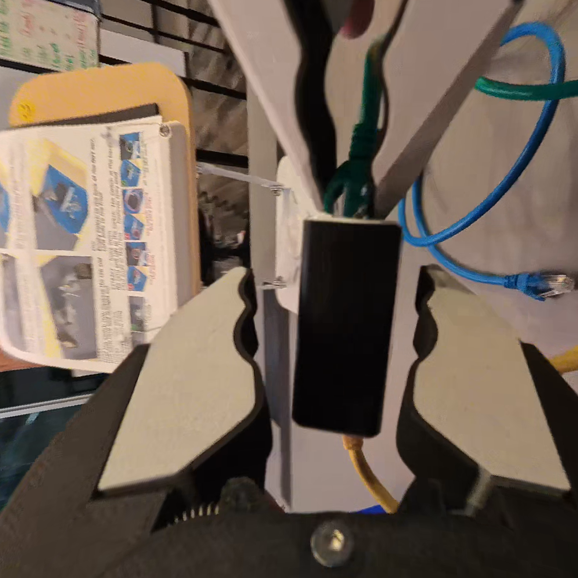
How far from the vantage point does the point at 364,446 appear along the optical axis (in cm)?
38.9

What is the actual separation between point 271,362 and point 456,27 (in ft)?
2.007

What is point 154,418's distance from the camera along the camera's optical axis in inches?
2.93

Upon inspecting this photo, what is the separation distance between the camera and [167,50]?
4.406 meters

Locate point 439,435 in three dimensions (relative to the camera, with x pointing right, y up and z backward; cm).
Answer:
(2.9, -2.8, -6.3)

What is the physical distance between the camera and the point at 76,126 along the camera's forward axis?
1.428 feet

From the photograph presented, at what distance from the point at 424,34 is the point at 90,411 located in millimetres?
102

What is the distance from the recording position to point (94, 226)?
1.449ft

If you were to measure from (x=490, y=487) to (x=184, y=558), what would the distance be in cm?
4.8

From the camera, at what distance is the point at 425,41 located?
69mm

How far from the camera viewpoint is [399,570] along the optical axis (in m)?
0.044

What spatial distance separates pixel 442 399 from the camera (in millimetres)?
70

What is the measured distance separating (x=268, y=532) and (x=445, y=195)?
0.276 meters

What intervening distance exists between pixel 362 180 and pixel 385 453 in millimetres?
333

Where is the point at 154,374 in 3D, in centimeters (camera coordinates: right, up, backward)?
(-2.9, -2.0, -8.5)

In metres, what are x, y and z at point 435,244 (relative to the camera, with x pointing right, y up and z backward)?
(0.123, 0.037, -0.278)

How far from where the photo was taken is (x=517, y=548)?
0.143 ft
